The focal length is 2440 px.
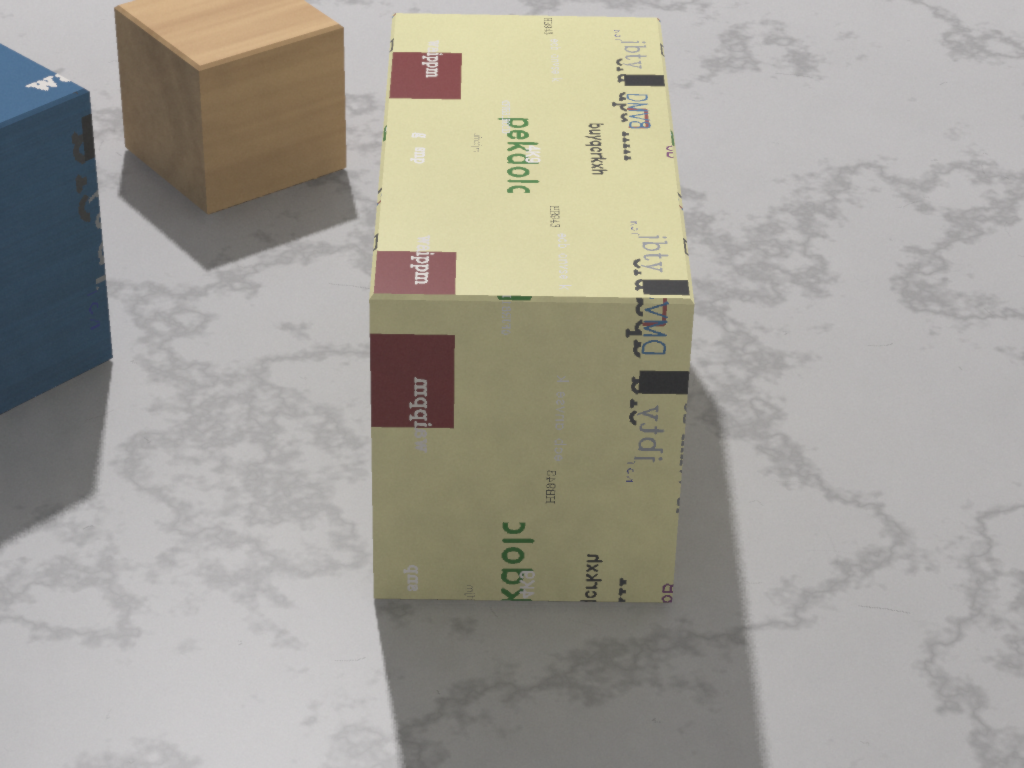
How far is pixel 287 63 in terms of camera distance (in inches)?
23.88

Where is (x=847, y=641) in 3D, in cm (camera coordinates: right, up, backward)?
(6.7, -5.1, -48.5)

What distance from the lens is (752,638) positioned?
48.5 cm

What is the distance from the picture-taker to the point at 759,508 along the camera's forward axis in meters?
0.52

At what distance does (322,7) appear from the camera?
71.4 cm

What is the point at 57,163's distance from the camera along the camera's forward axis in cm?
52.3

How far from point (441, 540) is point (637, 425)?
0.155 feet

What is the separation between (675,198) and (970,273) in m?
0.14

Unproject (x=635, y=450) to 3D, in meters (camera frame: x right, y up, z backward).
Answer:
(0.024, -0.013, -0.471)

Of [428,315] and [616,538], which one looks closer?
[428,315]

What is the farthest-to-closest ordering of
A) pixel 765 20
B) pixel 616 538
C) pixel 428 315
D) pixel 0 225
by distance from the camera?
pixel 765 20
pixel 0 225
pixel 616 538
pixel 428 315

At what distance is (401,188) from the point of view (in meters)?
0.48

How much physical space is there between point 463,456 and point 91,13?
288mm

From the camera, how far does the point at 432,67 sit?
0.53 metres

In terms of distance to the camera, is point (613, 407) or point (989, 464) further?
point (989, 464)

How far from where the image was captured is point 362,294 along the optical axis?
23.08 inches

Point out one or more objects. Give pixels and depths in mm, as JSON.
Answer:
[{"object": "block", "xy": [232, 95], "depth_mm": 601}]

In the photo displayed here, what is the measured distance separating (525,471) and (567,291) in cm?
4.1
